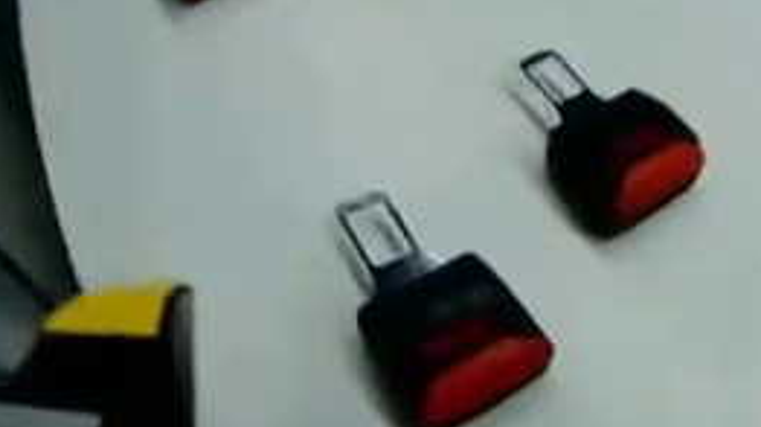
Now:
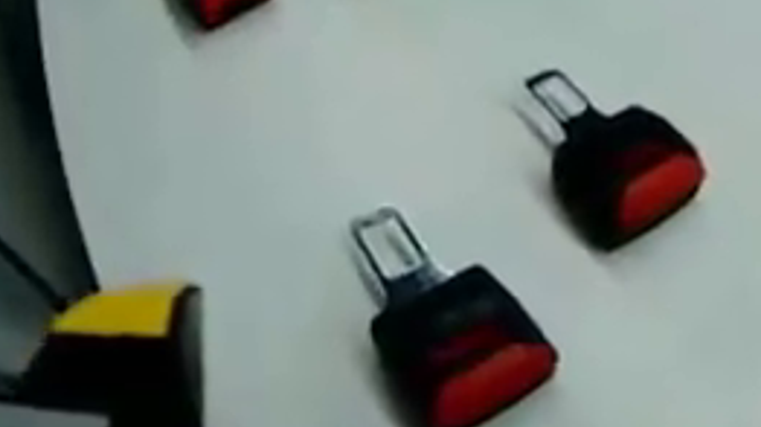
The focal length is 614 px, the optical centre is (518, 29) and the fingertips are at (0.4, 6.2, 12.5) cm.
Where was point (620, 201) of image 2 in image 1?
[617, 189]
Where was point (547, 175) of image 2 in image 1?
[541, 160]
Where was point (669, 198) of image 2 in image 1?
[667, 186]
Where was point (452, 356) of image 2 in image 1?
[443, 349]
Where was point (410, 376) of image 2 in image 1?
[399, 369]
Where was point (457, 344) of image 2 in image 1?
[449, 336]
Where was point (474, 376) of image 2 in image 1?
[466, 369]
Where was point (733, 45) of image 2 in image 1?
[730, 28]
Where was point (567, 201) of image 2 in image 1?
[562, 188]
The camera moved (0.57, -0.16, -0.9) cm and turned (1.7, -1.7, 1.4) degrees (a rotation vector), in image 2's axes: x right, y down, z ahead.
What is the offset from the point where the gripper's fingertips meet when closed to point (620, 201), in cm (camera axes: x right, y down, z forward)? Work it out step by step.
Same point in image 1: (617, 189)
Lens distortion: small
Corrected for the turn = (617, 189) rotated by (-1.7, 1.7, -1.4) degrees = (641, 207)
Shift in x = 641 - 620 = 21 px
Pixels from centre = 641 - 518 = 123 px
Depth = (focal length × move right - pixels from centre × move ahead) / shift = (614 × 0.57 - 123 × (-0.9)) / 21 = (349.98 - (-110.7)) / 21 = 460.68 / 21 = 21.9 cm
Right of the camera ≈ 3.8 cm
Down from the camera ≈ 6.4 cm
Offset = (right, down, depth) - fingertips = (3.8, 6.4, 21.9) - (0.4, 6.2, 12.5) = (3.4, 0.2, 9.4) cm
Between the fingers? no
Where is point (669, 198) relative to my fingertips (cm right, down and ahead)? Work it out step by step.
Same point in image 1: (667, 186)
Lens distortion: small
Corrected for the turn = (667, 186) rotated by (-1.7, 1.7, -1.4) degrees = (692, 203)
Shift in x = 692 - 669 = 23 px
Pixels from centre = 692 - 518 = 174 px
Depth = (focal length × move right - pixels from centre × move ahead) / shift = (614 × 0.57 - 174 × (-0.9)) / 23 = (349.98 - (-156.6)) / 23 = 506.58 / 23 = 22.0 cm
Right of the camera ≈ 5.7 cm
Down from the camera ≈ 6.4 cm
Offset = (right, down, depth) - fingertips = (5.7, 6.4, 22.0) - (0.4, 6.2, 12.5) = (5.3, 0.2, 9.5) cm
Between the fingers? no
